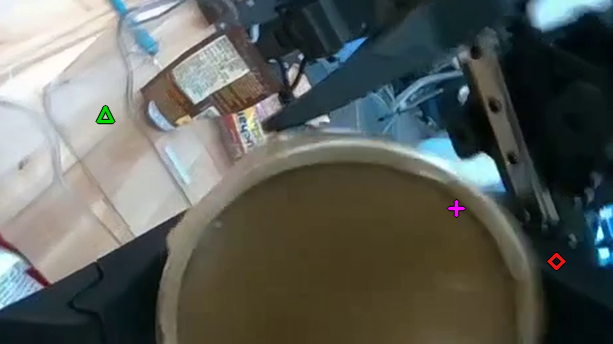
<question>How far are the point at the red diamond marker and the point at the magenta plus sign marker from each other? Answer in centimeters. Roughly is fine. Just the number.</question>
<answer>2</answer>
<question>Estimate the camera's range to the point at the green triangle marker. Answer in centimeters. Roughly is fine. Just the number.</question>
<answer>37</answer>
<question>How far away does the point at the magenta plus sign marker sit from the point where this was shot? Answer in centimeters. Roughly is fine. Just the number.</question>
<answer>7</answer>
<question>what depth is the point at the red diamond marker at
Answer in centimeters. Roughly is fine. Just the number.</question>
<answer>8</answer>
